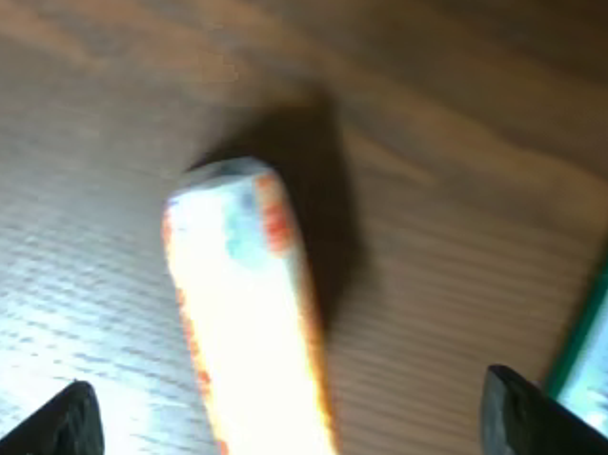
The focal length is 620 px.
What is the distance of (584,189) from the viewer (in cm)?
19.7

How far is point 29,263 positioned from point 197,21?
0.297 feet

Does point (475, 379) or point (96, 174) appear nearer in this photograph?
point (96, 174)

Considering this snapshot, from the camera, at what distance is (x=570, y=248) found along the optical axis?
0.200 m

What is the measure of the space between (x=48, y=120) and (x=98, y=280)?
0.168 ft

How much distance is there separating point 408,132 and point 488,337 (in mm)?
72

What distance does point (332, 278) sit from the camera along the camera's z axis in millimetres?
197

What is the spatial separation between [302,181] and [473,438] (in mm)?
104

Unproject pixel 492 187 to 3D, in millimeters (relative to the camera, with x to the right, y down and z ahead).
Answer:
(58, -13, 195)

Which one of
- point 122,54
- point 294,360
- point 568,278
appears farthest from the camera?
point 568,278

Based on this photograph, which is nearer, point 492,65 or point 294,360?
point 294,360

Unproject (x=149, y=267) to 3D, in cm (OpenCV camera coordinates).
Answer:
(-4.8, 1.2, 19.2)

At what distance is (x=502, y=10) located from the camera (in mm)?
185

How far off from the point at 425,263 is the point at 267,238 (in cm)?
7.0

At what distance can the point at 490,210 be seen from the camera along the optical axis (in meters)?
0.196

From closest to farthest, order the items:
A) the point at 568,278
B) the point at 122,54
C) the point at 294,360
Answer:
the point at 294,360 → the point at 122,54 → the point at 568,278

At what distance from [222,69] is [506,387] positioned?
129 mm

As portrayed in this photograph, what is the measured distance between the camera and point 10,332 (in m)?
0.193

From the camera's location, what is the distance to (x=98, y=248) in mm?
190

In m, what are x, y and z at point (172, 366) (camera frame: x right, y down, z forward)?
(-0.042, 0.044, 0.198)

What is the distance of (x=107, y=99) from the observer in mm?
181

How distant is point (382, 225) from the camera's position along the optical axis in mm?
194
